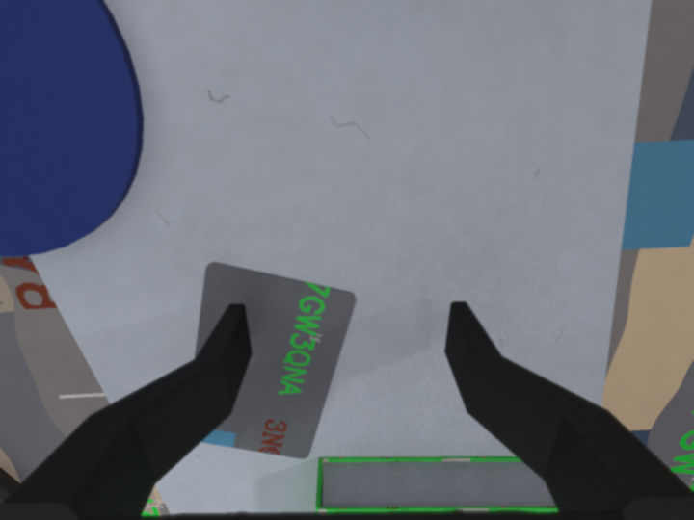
Tell me the distance from the camera to the card located at 281,356.
Roughly 5.8 inches
Tell me the distance from the viewpoint to the point at 679,84.
Roughly 4.4 inches
Does the point at 282,59 appear closer to the camera than the point at 481,304 in this picture? Answer yes or no.
Yes
Going by depth from the camera, is the point at 426,145 the nearer one relative to the point at 416,314? Answer yes or no.
Yes
From the viewpoint of this shot, is the point at 326,37 under 8 inches away? Answer yes or no.
Yes
